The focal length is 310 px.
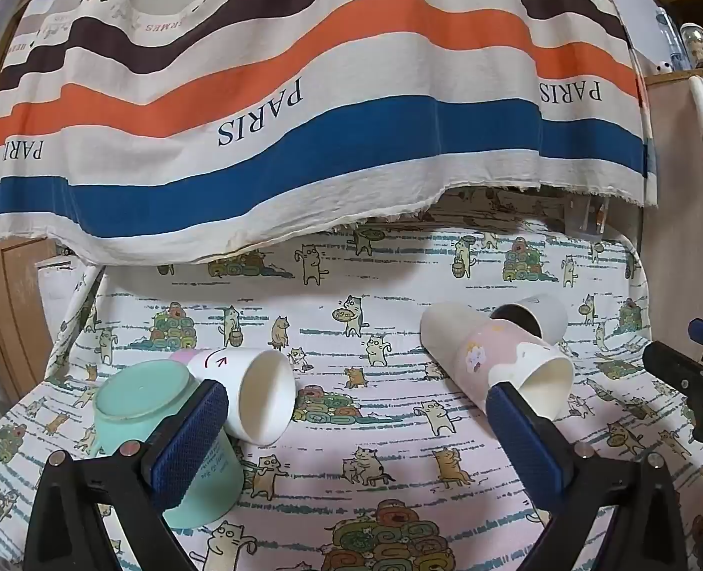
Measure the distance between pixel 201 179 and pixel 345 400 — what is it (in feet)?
0.94

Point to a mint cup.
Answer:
[146, 409]

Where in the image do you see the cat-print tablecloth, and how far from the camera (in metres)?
[396,459], 0.208 metres

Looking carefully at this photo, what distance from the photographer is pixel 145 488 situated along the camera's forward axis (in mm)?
51

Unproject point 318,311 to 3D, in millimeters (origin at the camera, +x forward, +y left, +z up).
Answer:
(385, 42, -33)

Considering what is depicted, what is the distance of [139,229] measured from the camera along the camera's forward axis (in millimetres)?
284

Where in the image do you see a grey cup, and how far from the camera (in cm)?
[541, 315], 30.5 cm

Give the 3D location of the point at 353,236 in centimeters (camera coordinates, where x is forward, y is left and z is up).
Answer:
(37.4, -0.2, 6.0)

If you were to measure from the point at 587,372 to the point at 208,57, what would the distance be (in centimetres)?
62.8

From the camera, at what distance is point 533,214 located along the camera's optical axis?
1.727 feet

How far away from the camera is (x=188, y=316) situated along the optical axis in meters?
0.37

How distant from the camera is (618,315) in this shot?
1.358 feet

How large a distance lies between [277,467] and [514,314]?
0.31 meters

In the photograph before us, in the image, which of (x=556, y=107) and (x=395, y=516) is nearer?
(x=395, y=516)

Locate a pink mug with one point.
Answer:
[496, 360]

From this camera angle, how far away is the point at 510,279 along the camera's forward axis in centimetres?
39.5

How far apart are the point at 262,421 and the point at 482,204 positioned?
510mm

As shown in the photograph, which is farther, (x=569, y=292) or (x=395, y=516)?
(x=569, y=292)

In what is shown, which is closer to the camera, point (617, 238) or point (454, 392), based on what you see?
point (454, 392)

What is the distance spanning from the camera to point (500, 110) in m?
0.29

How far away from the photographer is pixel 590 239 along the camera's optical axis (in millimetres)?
394

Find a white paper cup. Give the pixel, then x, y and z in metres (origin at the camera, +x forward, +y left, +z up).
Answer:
(257,389), at (0.249, 0.083, -0.090)
